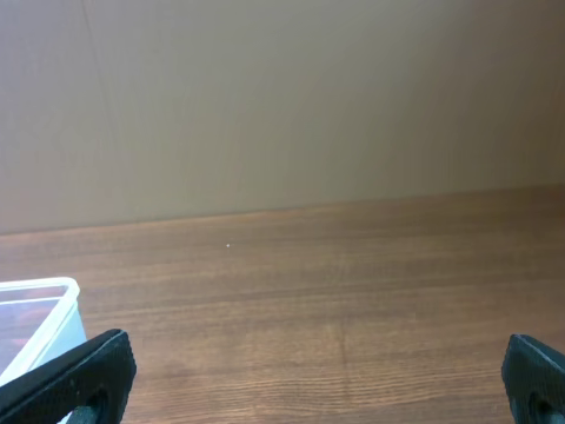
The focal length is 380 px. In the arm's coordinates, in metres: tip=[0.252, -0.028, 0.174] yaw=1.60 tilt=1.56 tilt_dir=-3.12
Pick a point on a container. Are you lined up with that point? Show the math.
Container: pixel (13, 325)
Spot straight below the gripper: below the picture
Gap right in the picture ≈ -0.251 m
Gap up in the picture ≈ 0.164 m
Picture right, in the arm's axes = (cos(yaw), sin(yaw)) = (cos(1.60), sin(1.60)) = (-0.029, 1.000)
Picture up, in the arm's axes = (-sin(yaw), cos(yaw)) = (-1.000, -0.029)
Move = gap right * picture right + gap up * picture up = -0.251 * (-0.029, 1.000) + 0.164 * (-1.000, -0.029) = (-0.157, -0.256) m
New position = tip + move = (0.252, -0.028) + (-0.157, -0.256) = (0.095, -0.284) m
Distance to move = sqrt((-0.157)^2 + (-0.256)^2) = 0.300 m
Lined up (within 0.02 m)? 0.300 >= 0.02, so no
